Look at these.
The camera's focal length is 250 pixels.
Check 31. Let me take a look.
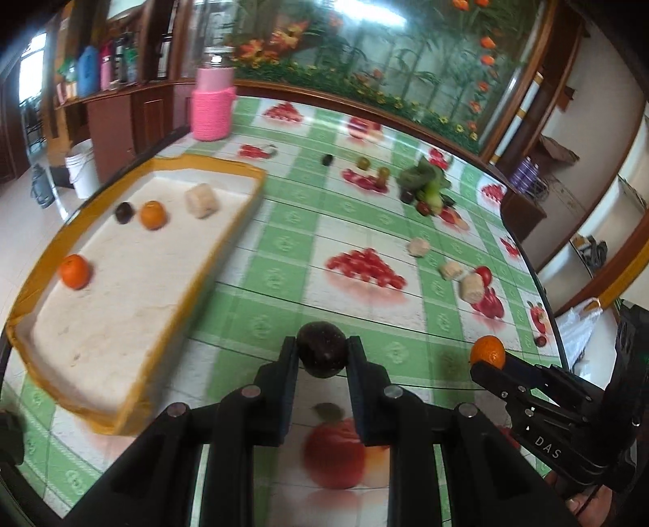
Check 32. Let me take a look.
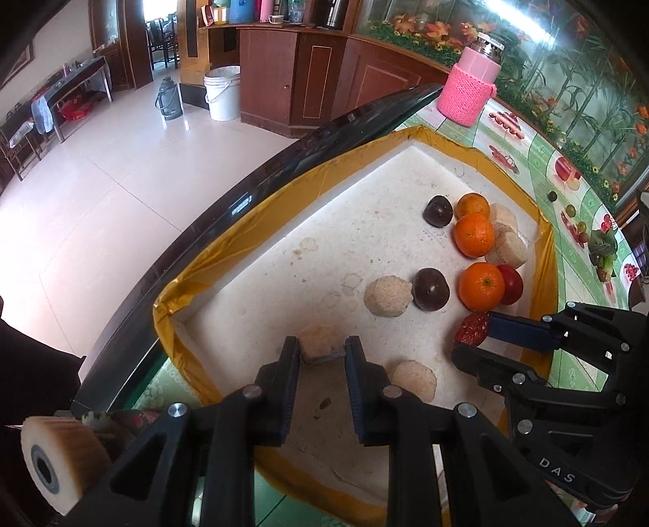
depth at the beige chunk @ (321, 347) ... 11.4 cm
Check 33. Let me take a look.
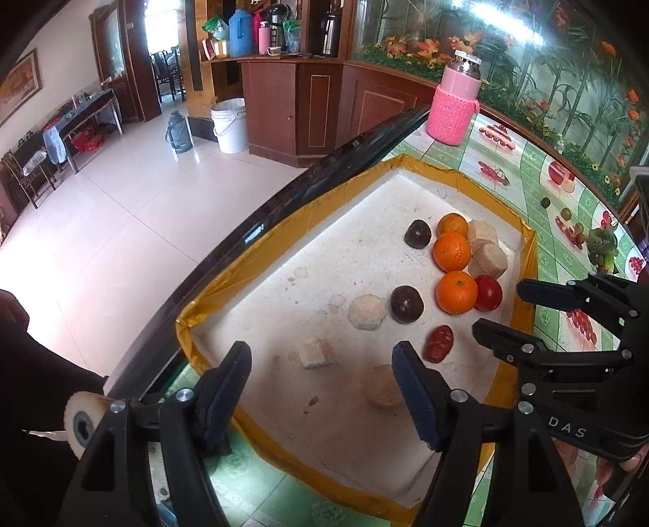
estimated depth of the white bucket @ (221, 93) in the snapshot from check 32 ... 120.1 cm
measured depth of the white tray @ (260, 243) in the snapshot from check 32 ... 14.0 cm
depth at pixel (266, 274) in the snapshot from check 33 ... 18.4 cm
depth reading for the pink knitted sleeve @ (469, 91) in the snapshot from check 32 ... 25.4 cm
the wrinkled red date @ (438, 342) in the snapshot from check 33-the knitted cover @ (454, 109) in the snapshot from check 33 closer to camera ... the wrinkled red date
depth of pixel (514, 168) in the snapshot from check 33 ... 36.5 cm
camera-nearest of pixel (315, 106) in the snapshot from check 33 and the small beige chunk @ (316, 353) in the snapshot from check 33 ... the small beige chunk @ (316, 353) in the snapshot from check 33
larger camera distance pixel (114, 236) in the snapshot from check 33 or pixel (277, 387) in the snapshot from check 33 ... pixel (114, 236) in the snapshot from check 33
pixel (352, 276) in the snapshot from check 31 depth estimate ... 25.9 cm
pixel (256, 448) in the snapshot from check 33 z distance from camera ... 9.3 cm
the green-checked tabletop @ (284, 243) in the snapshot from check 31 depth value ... 26.2 cm
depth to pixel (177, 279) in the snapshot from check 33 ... 101.3 cm
